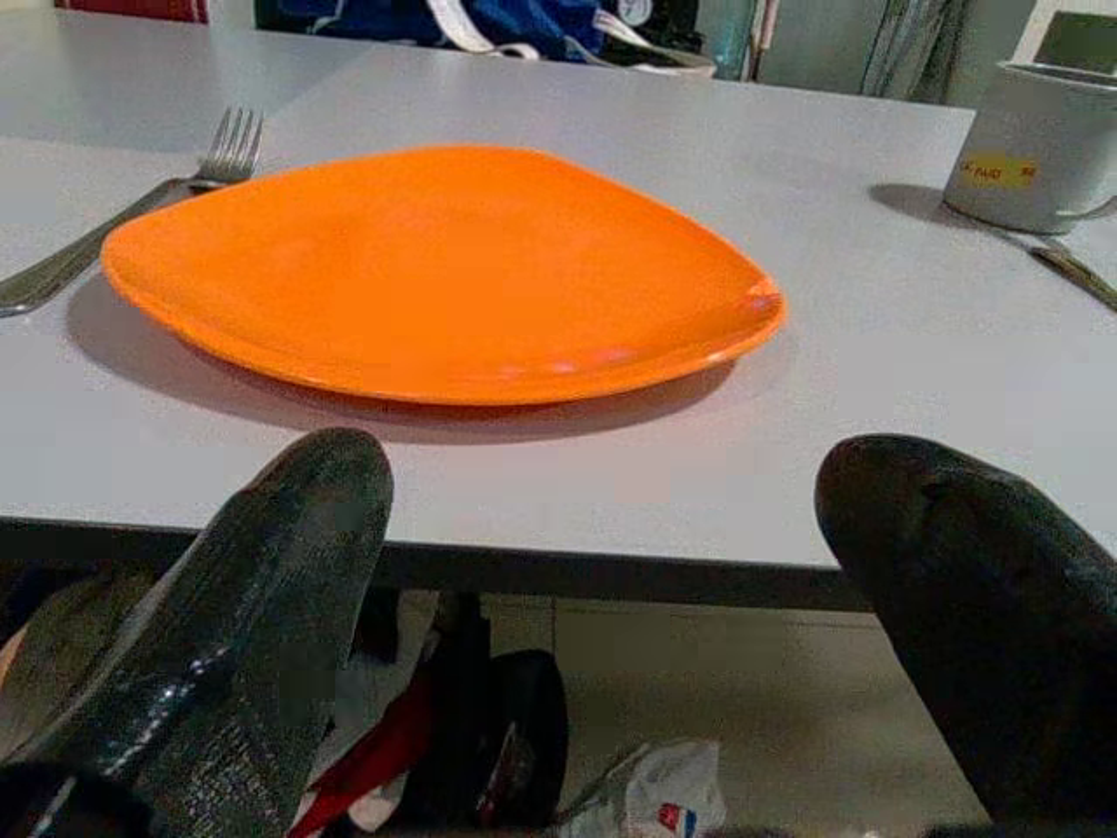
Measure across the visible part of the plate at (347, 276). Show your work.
True size ≈ 22.5 cm
Opposite edges: (107, 276), (770, 276)
Size in pixels = 770 - 107 = 663 px
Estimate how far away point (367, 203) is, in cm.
32.3
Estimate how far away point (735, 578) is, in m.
0.170
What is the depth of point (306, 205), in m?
0.305
